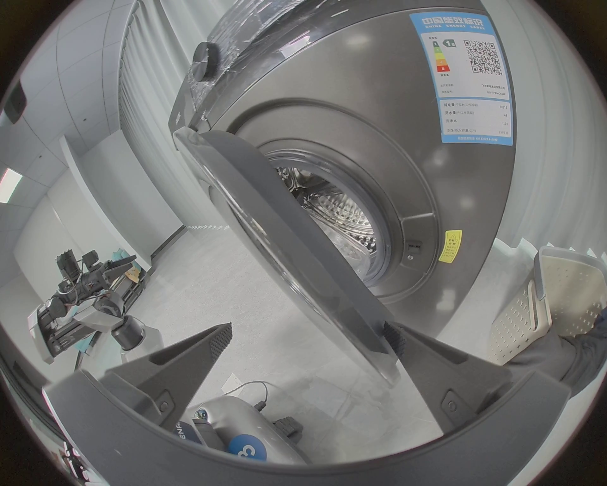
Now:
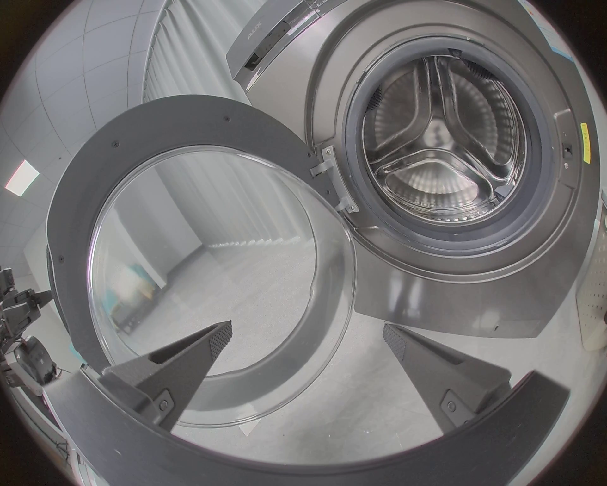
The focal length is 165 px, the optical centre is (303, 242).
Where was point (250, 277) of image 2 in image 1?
[224, 263]
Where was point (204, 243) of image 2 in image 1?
[185, 224]
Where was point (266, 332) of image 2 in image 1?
[233, 311]
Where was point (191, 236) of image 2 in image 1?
[171, 217]
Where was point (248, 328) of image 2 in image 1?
[220, 308]
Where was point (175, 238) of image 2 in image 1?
[156, 221]
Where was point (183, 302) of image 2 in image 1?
[168, 284]
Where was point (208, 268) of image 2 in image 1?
[189, 250]
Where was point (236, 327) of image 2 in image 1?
[211, 306]
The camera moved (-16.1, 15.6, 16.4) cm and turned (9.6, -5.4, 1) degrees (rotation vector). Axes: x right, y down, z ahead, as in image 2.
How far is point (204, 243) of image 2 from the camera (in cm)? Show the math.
Match in image 1: (185, 224)
Lens distortion: too large to triangulate
Depth ~ 292.7 cm
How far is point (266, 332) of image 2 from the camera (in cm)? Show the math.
Match in image 1: (233, 311)
Lens distortion: too large to triangulate
Depth ~ 68.2 cm
